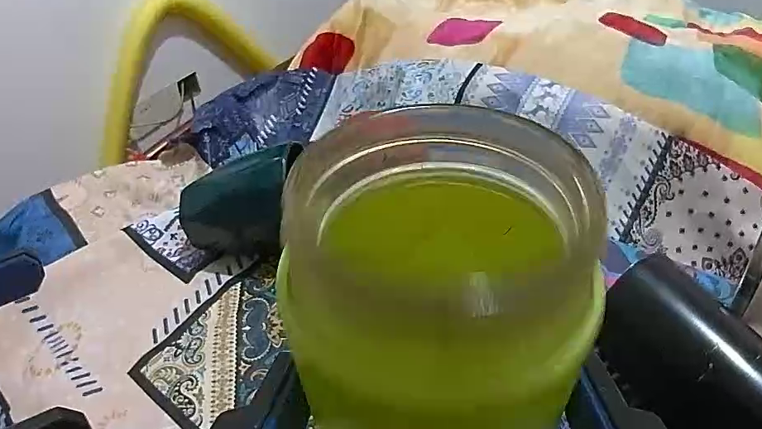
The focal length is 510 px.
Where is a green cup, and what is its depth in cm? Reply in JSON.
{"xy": [455, 326], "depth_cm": 6.7}
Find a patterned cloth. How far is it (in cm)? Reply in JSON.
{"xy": [142, 330], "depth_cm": 29.0}
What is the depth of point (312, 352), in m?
0.080
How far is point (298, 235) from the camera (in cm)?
7.7
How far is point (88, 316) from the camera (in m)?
0.298
